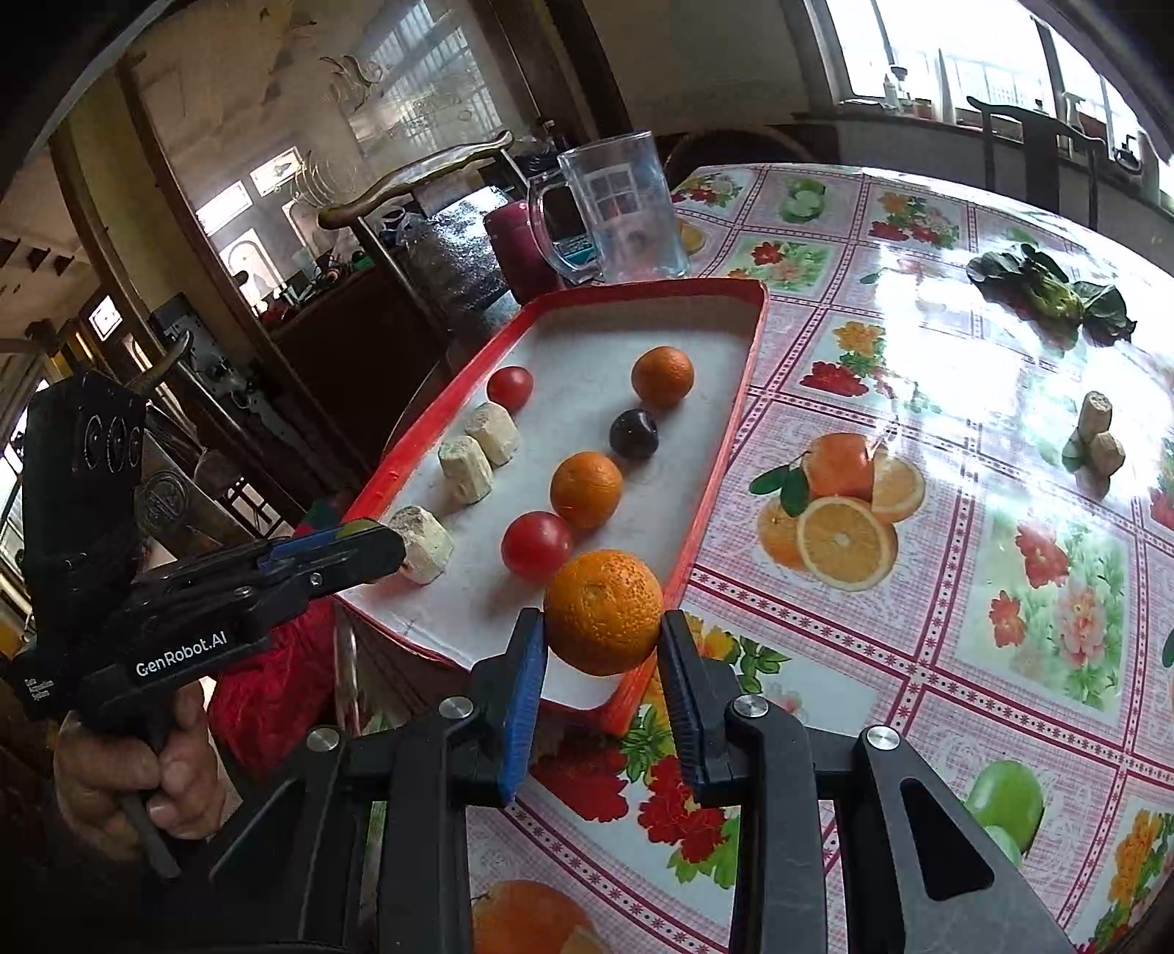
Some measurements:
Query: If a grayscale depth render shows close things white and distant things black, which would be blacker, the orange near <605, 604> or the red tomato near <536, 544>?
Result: The red tomato
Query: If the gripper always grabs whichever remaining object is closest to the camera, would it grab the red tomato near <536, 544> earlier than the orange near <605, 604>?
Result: No
